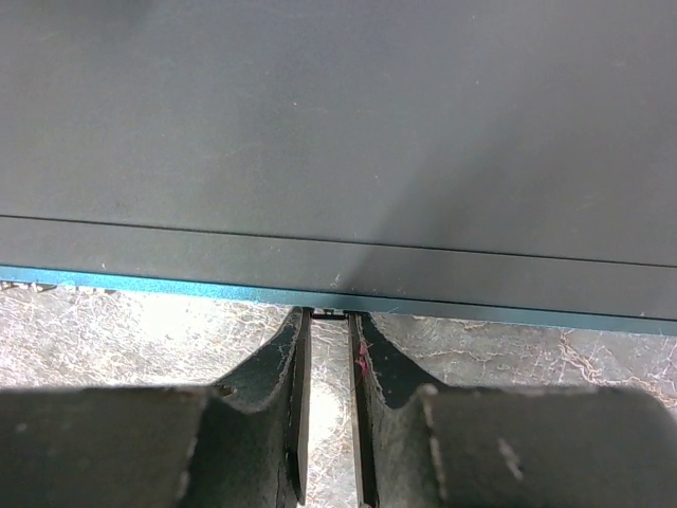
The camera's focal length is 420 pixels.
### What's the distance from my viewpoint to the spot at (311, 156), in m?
I'd estimate 0.121 m.

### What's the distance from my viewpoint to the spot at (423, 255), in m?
I'd estimate 0.125 m.

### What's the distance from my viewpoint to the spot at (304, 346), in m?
I'd estimate 0.106 m.

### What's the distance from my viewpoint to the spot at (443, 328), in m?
I'd estimate 0.168 m.

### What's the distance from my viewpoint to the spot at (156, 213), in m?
I'd estimate 0.126 m.

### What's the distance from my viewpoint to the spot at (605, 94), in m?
I'd estimate 0.113 m.

